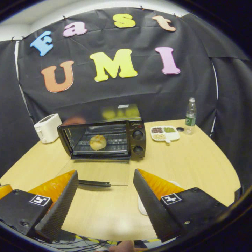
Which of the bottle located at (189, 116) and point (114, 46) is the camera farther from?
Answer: point (114, 46)
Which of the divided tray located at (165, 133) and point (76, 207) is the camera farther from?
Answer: the divided tray located at (165, 133)
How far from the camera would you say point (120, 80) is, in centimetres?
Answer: around 82.7 centimetres
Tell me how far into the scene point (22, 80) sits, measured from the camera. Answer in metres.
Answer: around 0.622 metres
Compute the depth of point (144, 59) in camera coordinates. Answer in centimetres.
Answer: around 76.4 centimetres
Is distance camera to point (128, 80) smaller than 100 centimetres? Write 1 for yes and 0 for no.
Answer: 1
